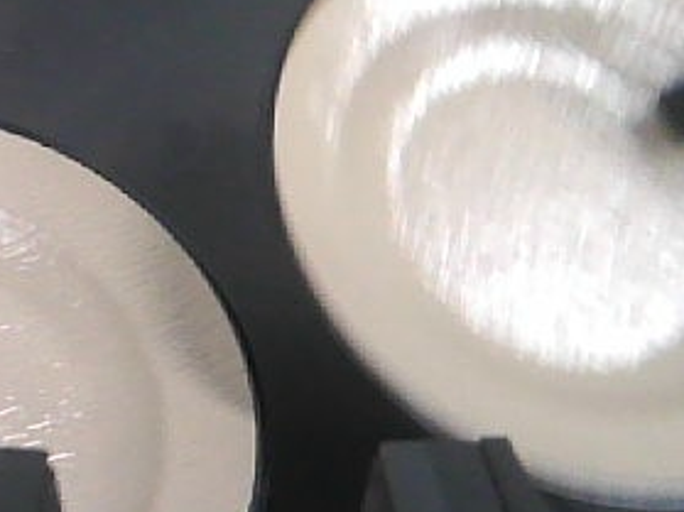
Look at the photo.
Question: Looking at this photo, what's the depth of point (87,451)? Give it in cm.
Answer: about 36.3 cm

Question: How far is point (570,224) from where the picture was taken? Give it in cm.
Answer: about 42.7 cm

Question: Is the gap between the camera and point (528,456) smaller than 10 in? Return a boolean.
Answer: false

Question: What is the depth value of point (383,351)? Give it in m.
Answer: about 0.356 m

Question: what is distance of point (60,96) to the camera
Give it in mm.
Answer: about 520 mm

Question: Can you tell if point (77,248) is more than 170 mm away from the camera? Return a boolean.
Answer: true

